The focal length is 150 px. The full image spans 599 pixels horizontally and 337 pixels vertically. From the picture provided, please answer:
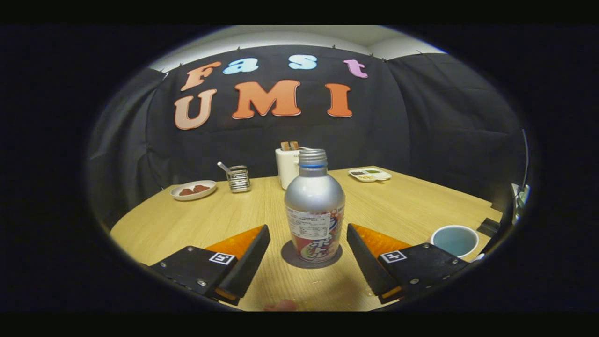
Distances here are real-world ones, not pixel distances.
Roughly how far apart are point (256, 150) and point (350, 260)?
62.0cm

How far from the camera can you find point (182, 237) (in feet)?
0.703

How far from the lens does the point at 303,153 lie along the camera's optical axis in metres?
0.154

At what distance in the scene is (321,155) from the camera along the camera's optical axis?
0.151 m

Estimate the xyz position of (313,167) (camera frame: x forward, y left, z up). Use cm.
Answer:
(15.1, -1.1, 0.8)

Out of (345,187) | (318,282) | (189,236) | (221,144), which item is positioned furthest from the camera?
(221,144)

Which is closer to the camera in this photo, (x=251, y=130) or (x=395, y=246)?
(x=395, y=246)

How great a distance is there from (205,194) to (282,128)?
1.458ft

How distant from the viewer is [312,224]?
0.496ft

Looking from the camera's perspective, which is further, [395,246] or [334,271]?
[334,271]

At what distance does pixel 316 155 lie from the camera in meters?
0.150

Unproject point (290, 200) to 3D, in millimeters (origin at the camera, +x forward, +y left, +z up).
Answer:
(155, 12, -30)

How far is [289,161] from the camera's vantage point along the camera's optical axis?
0.434 metres

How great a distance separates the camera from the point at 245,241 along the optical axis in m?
0.120

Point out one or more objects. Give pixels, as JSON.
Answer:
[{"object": "wooden table", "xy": [412, 206]}]

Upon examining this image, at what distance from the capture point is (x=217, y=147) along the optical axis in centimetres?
62.3

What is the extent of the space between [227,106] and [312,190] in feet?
2.176

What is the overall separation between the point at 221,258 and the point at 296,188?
103 millimetres
